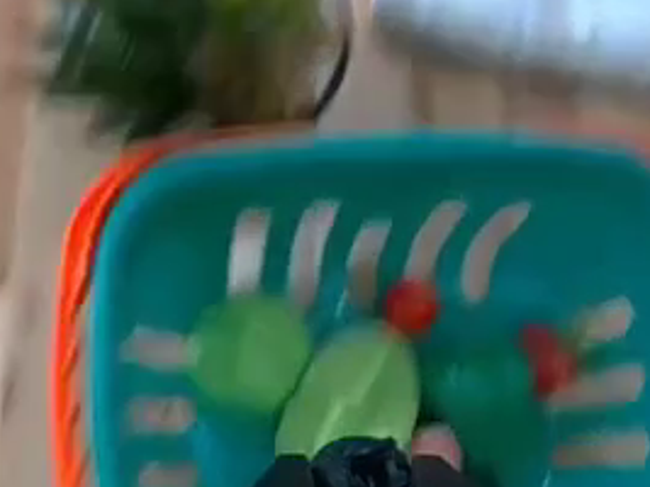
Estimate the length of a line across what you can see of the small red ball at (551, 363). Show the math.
Physical size ≈ 2.8 cm
Edge pixels: (541, 327), (559, 388)
Apparent size = √((559 - 541)² + (388 - 327)²) = 64 px
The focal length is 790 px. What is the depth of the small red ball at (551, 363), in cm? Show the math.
Distance = focal length · physical size / apparent size = 790 · 2.8 / 64 = 34.6 cm
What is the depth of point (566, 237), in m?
0.32
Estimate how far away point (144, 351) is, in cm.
28.8
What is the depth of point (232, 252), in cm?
30.8
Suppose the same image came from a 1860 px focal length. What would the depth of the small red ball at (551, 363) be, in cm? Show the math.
Distance = focal length · physical size / apparent size = 1860 · 2.8 / 64 = 81.4 cm
